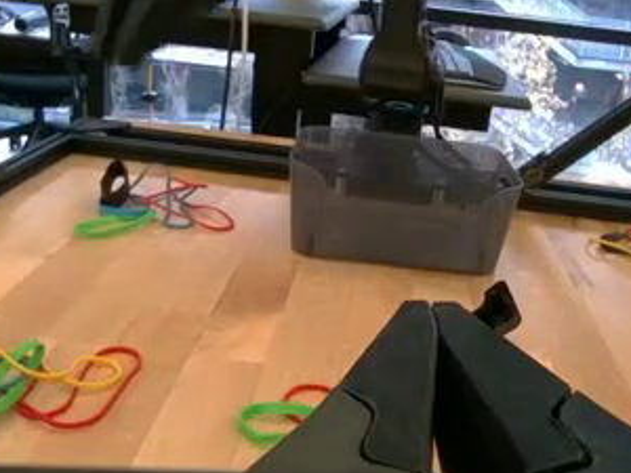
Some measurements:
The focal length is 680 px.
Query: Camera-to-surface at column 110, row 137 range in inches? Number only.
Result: 31.0
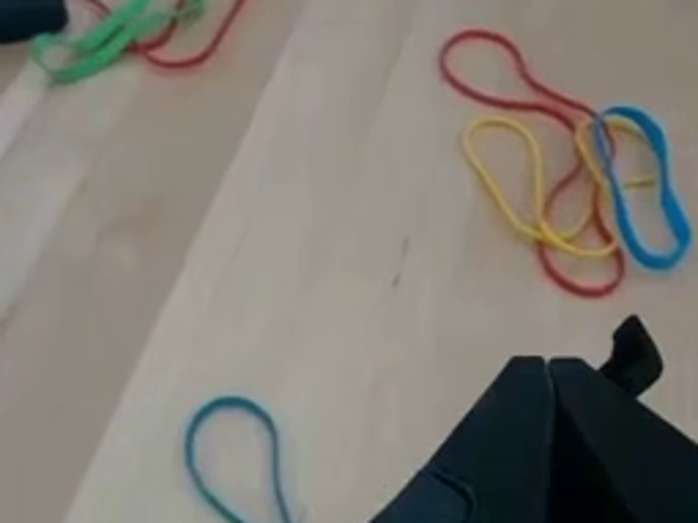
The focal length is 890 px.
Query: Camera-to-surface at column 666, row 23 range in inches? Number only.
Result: 15.5
